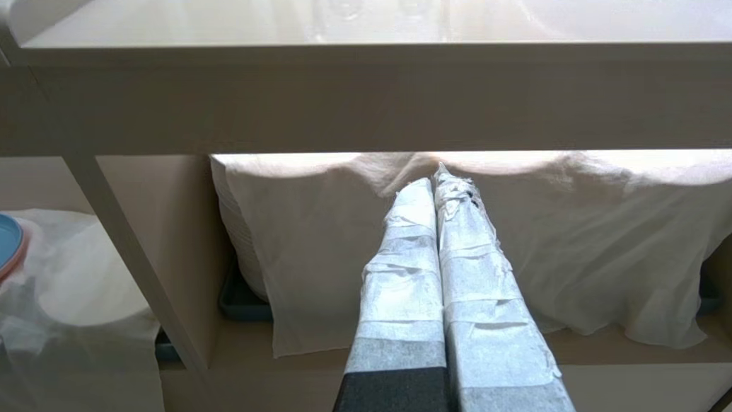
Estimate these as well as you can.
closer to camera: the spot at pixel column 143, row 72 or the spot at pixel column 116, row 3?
the spot at pixel column 143, row 72

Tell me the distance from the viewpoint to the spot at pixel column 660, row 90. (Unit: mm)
343 millimeters

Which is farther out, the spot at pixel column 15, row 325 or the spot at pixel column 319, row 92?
the spot at pixel column 15, row 325

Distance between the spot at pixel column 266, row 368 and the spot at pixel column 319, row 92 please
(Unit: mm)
464 millimeters

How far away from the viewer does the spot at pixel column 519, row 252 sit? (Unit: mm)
611 millimeters

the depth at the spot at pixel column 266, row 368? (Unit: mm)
673 millimeters

